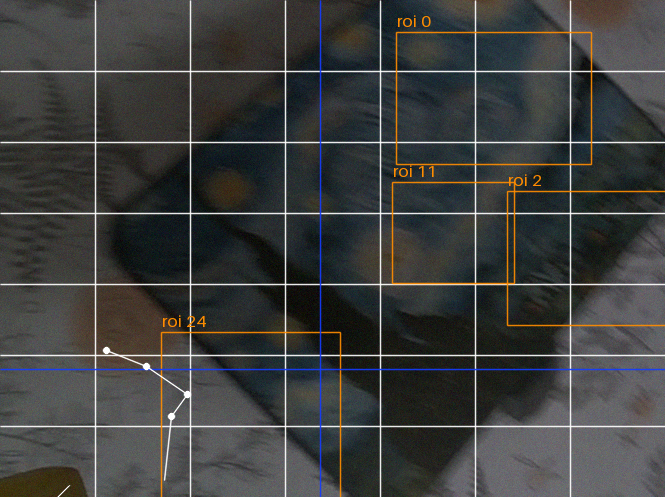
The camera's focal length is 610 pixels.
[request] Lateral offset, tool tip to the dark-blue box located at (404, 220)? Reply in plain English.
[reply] About 0.6 centimetres right, I think.
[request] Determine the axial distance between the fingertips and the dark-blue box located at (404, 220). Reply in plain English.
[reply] Approx. 11.6 centimetres.
